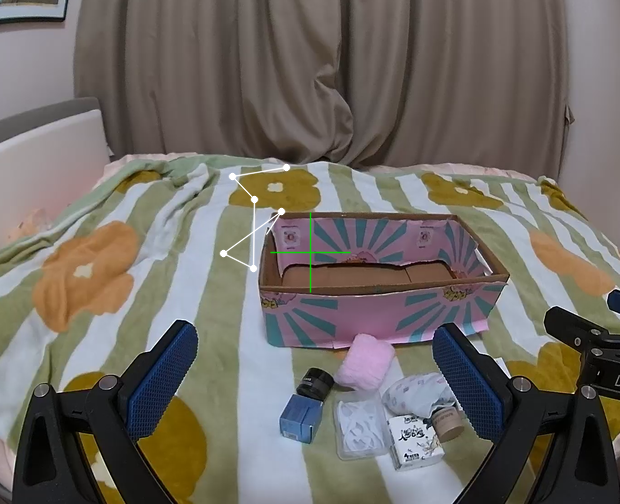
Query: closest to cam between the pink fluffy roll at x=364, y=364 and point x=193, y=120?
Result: Pretty sure it's the pink fluffy roll at x=364, y=364.
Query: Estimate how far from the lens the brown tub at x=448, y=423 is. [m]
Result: The camera is 0.225 meters from the brown tub at x=448, y=423.
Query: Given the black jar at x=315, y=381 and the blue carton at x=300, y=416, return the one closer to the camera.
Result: Should be the blue carton.
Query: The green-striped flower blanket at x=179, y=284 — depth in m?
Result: Its depth is about 0.442 meters.
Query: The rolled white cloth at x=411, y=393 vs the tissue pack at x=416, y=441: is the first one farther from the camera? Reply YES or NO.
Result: YES.
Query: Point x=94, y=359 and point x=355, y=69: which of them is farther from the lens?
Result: It's point x=355, y=69.
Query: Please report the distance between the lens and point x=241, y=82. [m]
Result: Close to 0.843 meters.
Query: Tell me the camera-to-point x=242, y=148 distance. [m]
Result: It's roughly 1.031 meters from the lens.
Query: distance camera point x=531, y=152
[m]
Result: I'd estimate 0.964 meters.
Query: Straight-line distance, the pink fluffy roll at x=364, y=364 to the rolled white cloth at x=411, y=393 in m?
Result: About 0.064 meters.
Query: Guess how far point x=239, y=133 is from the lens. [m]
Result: Looks like 1.000 meters.
